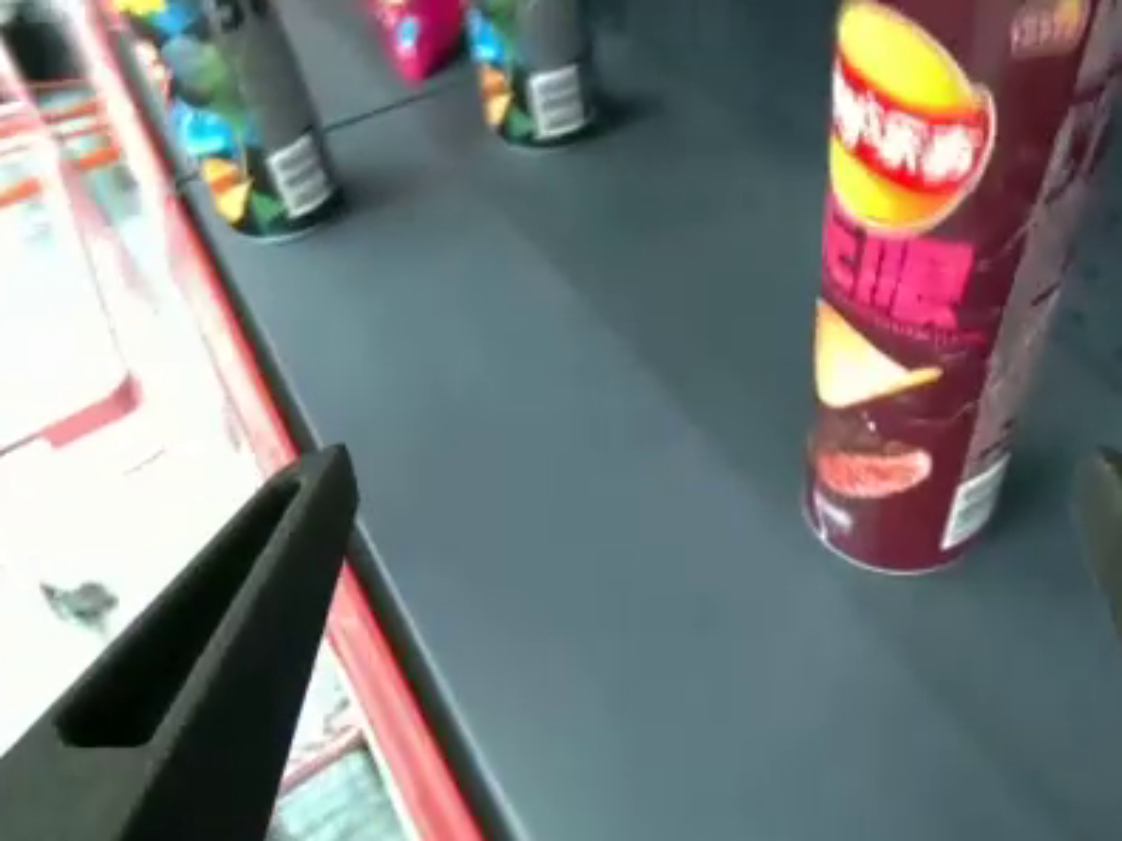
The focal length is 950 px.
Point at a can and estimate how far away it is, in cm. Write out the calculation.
Position in the image: (542, 72)
Opposite edges: (480, 73), (590, 73)
Apparent span = 590 - 480 = 110 px
Physical span: about 5.7 cm
Distance = focal length * physical span / apparent span = 950 * 5.7 / 110 = 49.2 cm
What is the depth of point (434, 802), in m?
0.284
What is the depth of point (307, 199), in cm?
47.2
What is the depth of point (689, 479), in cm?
35.6
